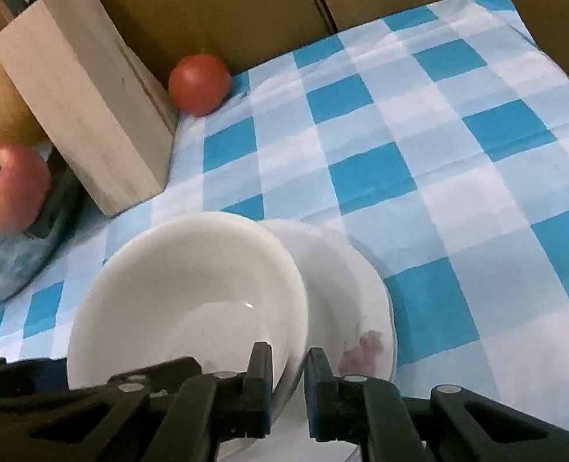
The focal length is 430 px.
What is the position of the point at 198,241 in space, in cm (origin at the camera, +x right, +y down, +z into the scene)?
(-3.7, 0.4, 18.8)

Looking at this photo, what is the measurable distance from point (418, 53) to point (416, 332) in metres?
0.280

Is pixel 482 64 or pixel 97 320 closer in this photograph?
pixel 97 320

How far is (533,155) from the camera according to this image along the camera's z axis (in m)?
0.263

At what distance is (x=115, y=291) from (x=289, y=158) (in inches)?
8.20

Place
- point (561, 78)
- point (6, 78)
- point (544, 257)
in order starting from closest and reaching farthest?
point (544, 257) < point (561, 78) < point (6, 78)

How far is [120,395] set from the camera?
0.281 ft

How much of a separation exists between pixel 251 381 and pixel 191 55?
41.4 cm

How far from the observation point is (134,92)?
403 mm

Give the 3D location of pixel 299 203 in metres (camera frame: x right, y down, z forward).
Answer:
(0.011, -0.020, 0.322)

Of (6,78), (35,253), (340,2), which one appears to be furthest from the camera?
(340,2)

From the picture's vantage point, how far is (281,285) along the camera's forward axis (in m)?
0.163

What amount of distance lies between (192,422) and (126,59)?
422 mm

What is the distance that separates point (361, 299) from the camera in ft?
0.708

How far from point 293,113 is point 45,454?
371mm

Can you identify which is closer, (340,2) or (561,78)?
(561,78)

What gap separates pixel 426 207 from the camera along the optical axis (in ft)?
0.903

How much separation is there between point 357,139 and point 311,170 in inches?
1.76

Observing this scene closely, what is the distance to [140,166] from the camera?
38.6 centimetres

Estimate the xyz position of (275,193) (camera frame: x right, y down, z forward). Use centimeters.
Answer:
(-0.7, -2.9, 34.1)

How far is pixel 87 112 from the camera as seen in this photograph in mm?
350

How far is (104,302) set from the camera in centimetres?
18.5

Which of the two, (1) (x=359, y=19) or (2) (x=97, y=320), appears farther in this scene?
(1) (x=359, y=19)
